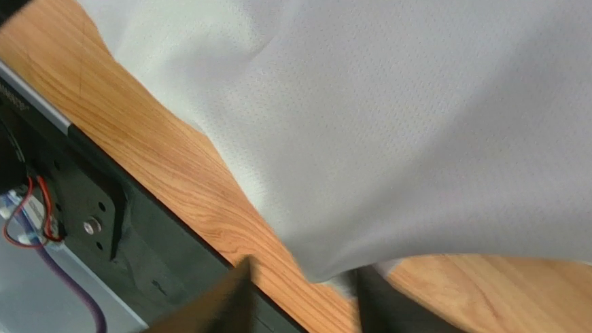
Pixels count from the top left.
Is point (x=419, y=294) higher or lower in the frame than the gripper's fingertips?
Point (x=419, y=294) is lower in the frame.
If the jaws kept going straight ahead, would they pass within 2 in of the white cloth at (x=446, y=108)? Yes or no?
no
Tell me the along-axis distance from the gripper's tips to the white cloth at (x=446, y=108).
About 17 mm along the axis.
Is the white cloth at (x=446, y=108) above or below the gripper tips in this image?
In the image, the white cloth at (x=446, y=108) is above the gripper tips.
